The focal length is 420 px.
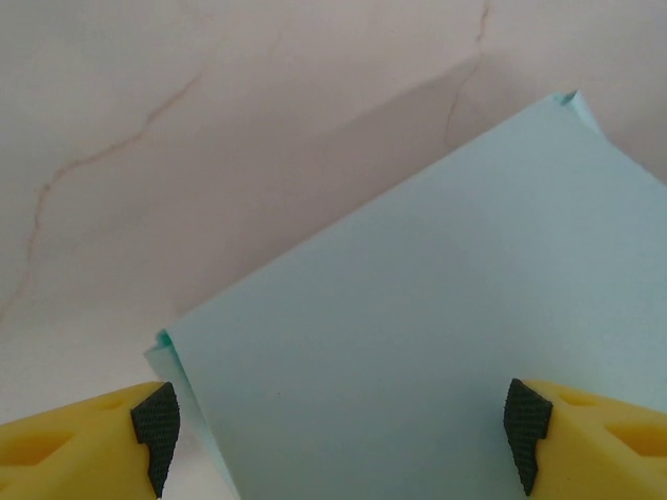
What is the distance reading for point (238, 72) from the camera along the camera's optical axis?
0.159m

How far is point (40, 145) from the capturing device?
0.488 feet

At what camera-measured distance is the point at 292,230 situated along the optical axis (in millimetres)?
160

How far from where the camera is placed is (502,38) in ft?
0.573

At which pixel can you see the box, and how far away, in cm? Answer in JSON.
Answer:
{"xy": [419, 302], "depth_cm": 11.4}

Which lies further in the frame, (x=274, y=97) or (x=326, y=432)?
(x=274, y=97)

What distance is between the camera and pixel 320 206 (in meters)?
0.162

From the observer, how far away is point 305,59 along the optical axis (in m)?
0.163

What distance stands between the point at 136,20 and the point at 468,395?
0.172 metres

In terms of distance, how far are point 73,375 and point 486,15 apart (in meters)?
0.217

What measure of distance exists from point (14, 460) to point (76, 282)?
3.77 inches

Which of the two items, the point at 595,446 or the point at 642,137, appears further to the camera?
the point at 642,137

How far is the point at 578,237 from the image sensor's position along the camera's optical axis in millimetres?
119

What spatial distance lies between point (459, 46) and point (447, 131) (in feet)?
0.120

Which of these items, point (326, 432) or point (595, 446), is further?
point (326, 432)

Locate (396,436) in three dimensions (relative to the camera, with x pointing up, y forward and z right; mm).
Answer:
(-47, 103, 16)

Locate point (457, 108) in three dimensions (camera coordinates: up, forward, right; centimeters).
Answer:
(5.9, 17.1, 5.1)

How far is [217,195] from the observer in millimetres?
157
